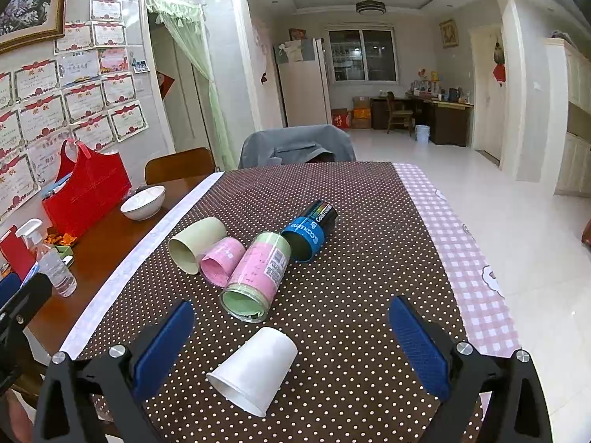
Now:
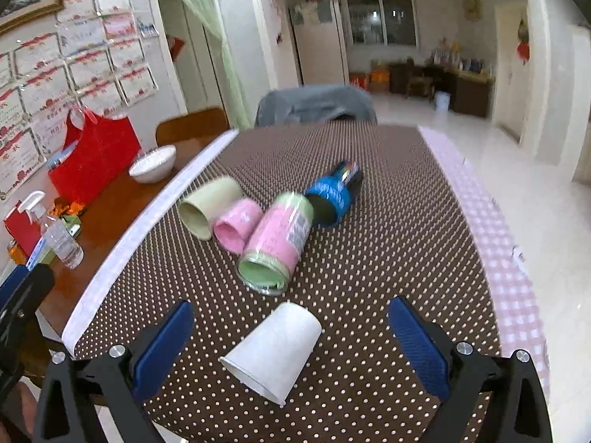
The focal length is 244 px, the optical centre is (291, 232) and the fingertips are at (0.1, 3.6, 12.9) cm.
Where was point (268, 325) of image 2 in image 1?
[249, 346]
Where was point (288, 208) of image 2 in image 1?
[266, 246]
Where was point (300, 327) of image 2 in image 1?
[279, 348]
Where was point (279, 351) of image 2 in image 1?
[259, 368]
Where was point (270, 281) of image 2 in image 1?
[252, 310]
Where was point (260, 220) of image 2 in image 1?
[242, 256]
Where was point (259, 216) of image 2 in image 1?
[241, 253]
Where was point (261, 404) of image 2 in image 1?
[245, 418]
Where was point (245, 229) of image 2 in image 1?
[228, 265]
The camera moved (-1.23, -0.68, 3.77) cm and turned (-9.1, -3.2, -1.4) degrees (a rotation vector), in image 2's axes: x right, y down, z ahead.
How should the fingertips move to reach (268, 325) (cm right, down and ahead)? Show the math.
Match in image 1: (249, 346)
Lens distortion: too large to triangulate
Depth by eye ≈ 21.8 cm
Right of the camera ≈ -2.2 cm
Down from the camera ≈ 8.8 cm
Offset = (right, down, depth) - fingertips = (-2.2, 8.8, 21.8) - (0.1, 3.6, 12.9) = (-2.3, 5.2, 8.9) cm
Between the fingers? no
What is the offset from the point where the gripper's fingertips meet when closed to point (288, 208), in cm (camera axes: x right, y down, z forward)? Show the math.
Match in image 1: (266, 246)
Lens distortion: small
Corrected for the turn = (266, 246) rotated by (9.1, 3.2, 1.4) degrees = (280, 207)
Disparity in x = 280 - 288 = -8 px, too small to triangulate
Depth by eye ≈ 32.7 cm
Right of the camera = (x - centre x) * depth / focal length = (288 - 291) * 32.7 / 244 = -0.4 cm
Down from the camera = (y - centre y) * depth / focal length = (208 - 232) * 32.7 / 244 = -3.2 cm
Offset = (right, down, depth) - fingertips = (-0.4, -3.2, 32.7) - (0.1, 3.6, 12.9) = (-0.5, -6.8, 19.8) cm
Between the fingers? no
